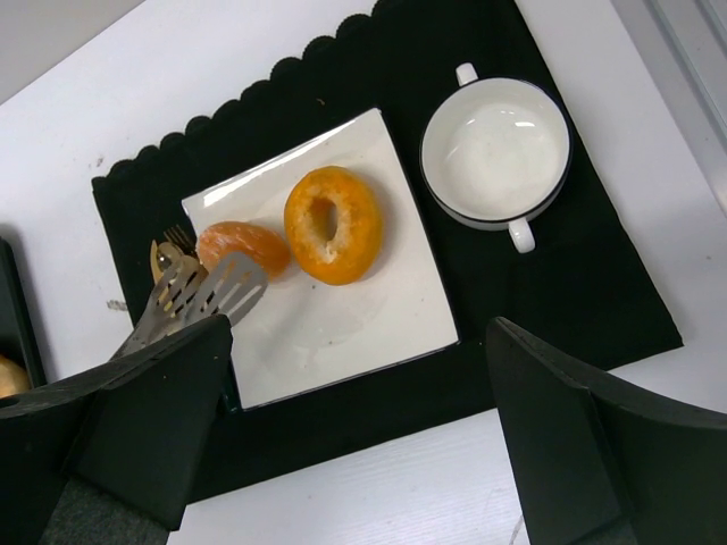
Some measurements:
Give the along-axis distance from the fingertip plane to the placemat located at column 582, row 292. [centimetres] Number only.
12.3
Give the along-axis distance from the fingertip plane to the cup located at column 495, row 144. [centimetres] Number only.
22.1
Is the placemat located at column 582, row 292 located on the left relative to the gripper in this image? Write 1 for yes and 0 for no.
0
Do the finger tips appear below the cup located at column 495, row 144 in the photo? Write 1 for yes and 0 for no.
1
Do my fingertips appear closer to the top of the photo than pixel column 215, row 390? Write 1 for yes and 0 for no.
1
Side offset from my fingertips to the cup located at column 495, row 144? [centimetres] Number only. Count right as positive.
10.1
